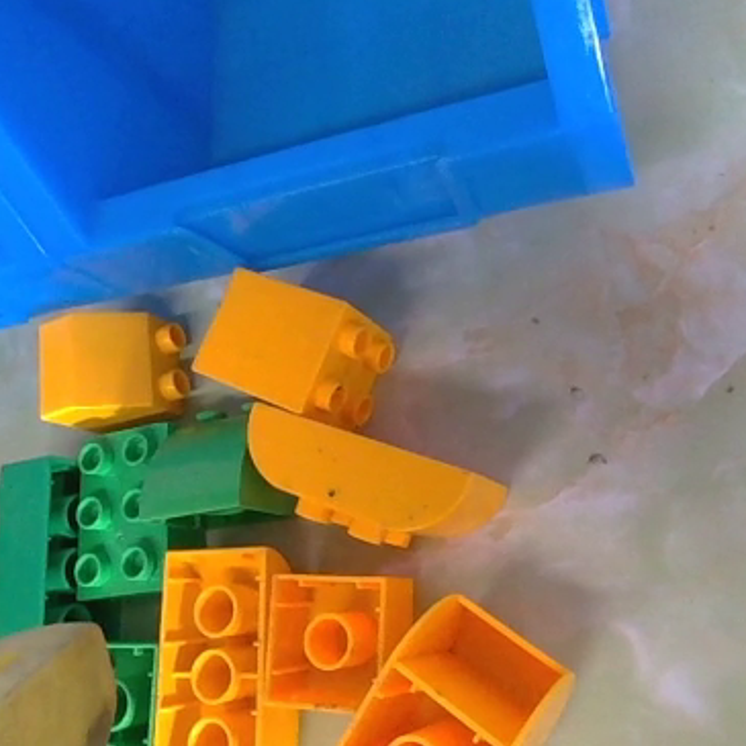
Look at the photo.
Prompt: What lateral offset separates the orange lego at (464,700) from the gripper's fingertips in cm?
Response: 0.8 cm to the right

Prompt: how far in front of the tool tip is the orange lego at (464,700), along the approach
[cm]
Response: 5.2 cm

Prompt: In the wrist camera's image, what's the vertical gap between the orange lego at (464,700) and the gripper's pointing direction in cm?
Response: 6.7 cm down

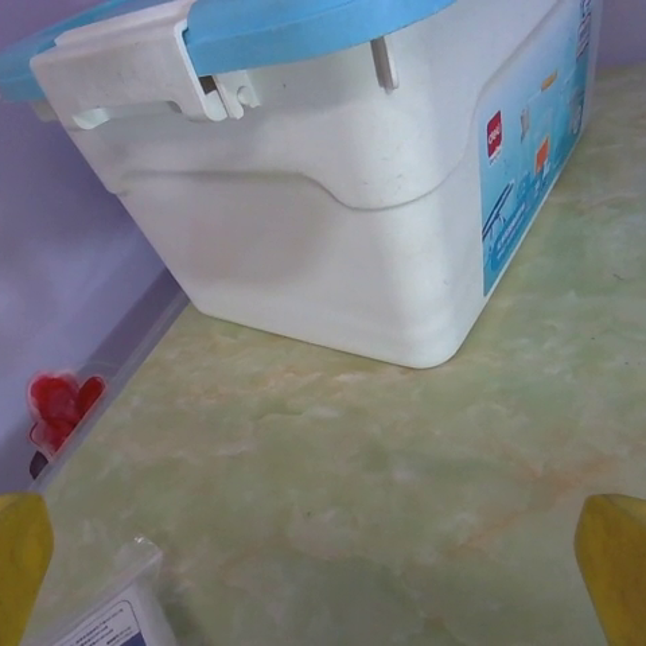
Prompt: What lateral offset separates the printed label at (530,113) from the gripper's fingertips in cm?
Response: 10.6 cm to the right

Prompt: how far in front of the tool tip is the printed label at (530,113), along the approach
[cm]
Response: 21.0 cm

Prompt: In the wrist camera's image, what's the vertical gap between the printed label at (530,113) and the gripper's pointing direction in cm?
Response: 3.6 cm up

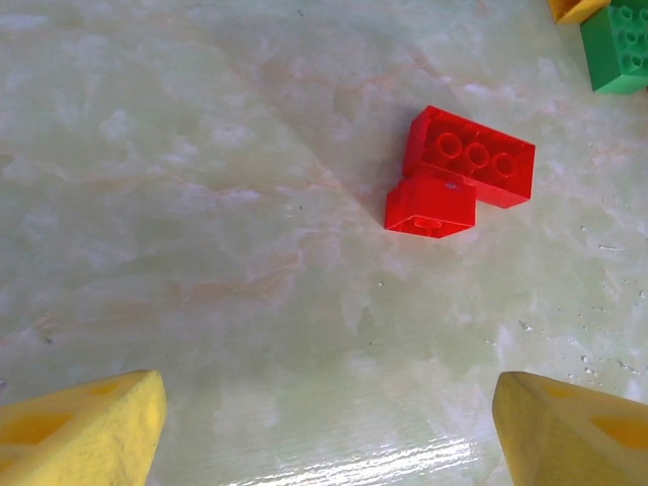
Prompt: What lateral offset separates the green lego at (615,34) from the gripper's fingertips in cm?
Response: 17.4 cm to the right

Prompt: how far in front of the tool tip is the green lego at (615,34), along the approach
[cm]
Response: 21.0 cm

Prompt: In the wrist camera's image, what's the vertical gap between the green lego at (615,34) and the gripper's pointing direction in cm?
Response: 6.6 cm up

